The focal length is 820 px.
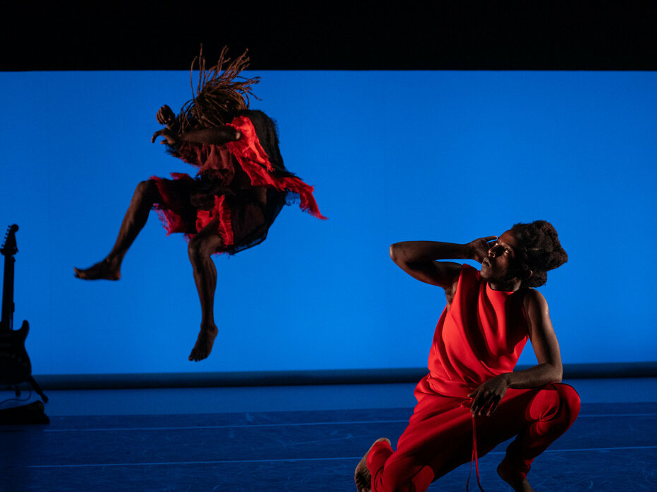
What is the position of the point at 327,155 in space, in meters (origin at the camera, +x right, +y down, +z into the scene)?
(-0.01, -0.65, 5.96)

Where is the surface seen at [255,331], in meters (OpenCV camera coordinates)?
(-0.53, 0.62, 5.95)

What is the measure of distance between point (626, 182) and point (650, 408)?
78.3 inches

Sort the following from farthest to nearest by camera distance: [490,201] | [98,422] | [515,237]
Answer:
[490,201], [98,422], [515,237]

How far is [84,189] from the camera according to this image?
592 centimetres

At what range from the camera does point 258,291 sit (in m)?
5.92

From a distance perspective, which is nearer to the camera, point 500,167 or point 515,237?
point 515,237

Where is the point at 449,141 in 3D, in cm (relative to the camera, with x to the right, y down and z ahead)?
(89, -76, 596)

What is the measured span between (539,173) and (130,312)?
3.13 meters

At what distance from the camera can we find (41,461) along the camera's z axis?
3533 mm

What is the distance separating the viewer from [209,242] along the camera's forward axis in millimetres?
2580

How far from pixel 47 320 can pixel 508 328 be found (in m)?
4.23

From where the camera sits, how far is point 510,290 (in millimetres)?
2560

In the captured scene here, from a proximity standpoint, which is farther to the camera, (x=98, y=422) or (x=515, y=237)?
(x=98, y=422)

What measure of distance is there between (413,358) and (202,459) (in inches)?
108

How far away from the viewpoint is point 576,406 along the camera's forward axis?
2535 millimetres

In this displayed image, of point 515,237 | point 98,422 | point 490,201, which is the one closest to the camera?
point 515,237

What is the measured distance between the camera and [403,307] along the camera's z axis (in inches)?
235

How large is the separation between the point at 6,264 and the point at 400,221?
8.58 feet

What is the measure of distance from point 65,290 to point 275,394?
5.57 feet

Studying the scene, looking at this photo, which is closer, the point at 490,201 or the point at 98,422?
the point at 98,422

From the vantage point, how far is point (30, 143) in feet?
19.6

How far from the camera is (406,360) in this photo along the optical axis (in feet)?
19.8
